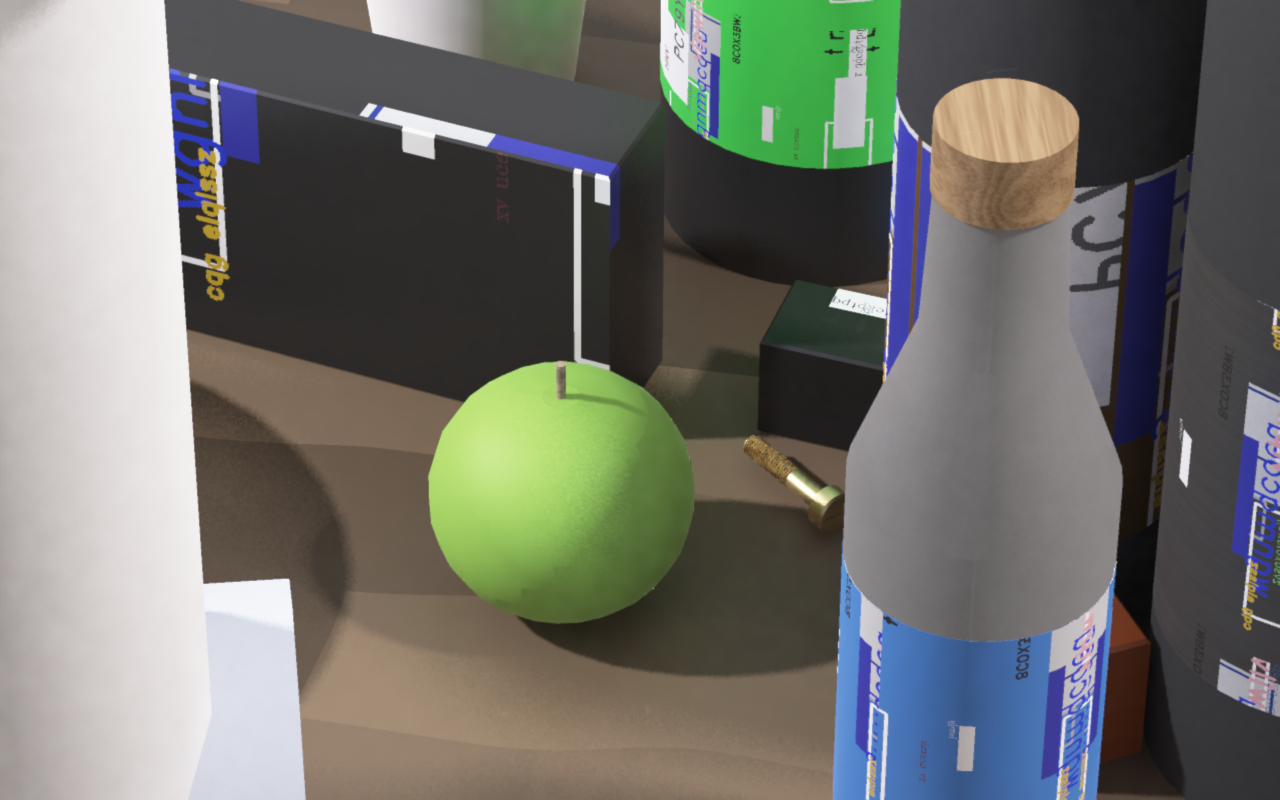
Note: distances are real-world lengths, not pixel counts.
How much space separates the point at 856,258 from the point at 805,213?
0.070 ft

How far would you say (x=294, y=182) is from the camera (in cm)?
129.9

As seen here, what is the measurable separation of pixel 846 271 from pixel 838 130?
4.8 cm

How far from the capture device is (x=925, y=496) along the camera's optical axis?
3.474ft

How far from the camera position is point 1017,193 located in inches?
40.09

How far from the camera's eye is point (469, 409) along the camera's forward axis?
1.23 m

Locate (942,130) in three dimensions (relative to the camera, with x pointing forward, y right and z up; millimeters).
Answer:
(1022, 62, 55)

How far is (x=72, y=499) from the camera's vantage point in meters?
0.86

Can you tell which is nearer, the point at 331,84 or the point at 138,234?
the point at 138,234

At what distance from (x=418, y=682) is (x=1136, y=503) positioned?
182 millimetres

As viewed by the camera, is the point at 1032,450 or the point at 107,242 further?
the point at 1032,450

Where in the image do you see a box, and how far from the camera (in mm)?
(410,203), 1288 mm

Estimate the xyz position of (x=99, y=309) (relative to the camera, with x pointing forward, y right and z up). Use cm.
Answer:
(83.0, -9.0, 1.5)

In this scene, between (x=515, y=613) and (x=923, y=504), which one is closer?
(x=923, y=504)

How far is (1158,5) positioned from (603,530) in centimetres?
19.7

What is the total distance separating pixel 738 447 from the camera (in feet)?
4.29

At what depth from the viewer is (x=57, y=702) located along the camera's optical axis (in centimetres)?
90.1

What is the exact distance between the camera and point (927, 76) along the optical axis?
1.15 metres
